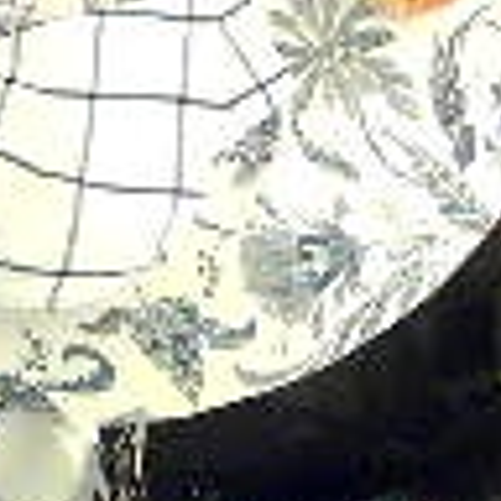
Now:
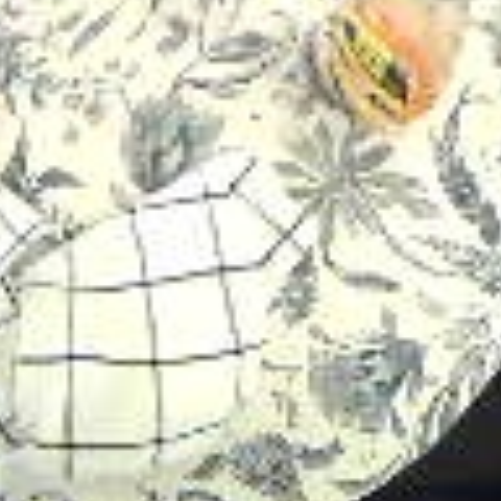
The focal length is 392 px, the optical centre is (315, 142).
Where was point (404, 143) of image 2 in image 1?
[407, 35]
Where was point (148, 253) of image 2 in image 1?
[106, 61]
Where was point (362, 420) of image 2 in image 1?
[283, 308]
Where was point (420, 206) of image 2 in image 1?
[403, 103]
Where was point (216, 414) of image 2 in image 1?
[132, 260]
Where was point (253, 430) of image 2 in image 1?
[166, 291]
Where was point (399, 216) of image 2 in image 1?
[379, 106]
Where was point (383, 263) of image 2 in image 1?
[350, 148]
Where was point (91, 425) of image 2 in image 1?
out of view
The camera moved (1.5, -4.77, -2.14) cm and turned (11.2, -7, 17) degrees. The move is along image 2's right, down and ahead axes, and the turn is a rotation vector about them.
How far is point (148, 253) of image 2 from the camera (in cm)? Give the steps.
Match in image 1: (106, 61)
Lens distortion: too large to triangulate
Depth ~ 26.3 cm
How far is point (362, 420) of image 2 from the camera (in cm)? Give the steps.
Match in image 1: (283, 308)
Lens distortion: too large to triangulate
Depth ~ 25.9 cm
